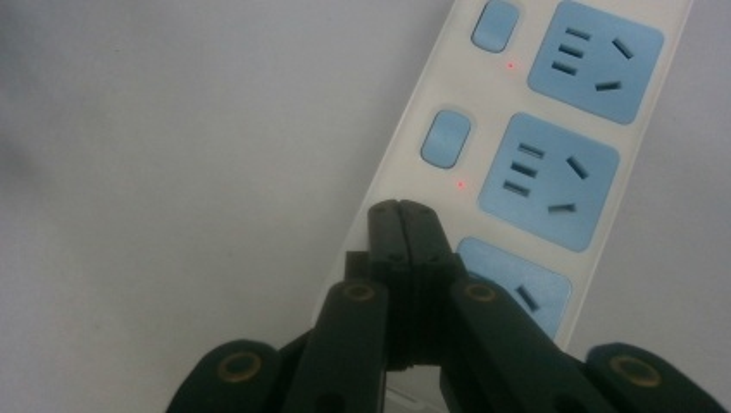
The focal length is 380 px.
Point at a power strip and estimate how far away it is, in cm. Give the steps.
Location: (511, 154)
Edge pixels: (407, 105), (625, 186)
Size in the image = √((625 − 407)² + (186 − 105)²) = 233 px
Physical size ≈ 7.0 cm
Distance from the camera = focal length × physical size / size in the image = 380 × 7.0 / 233 = 11.4 cm
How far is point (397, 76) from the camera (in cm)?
15.1
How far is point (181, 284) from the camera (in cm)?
14.2
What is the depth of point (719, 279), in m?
0.135
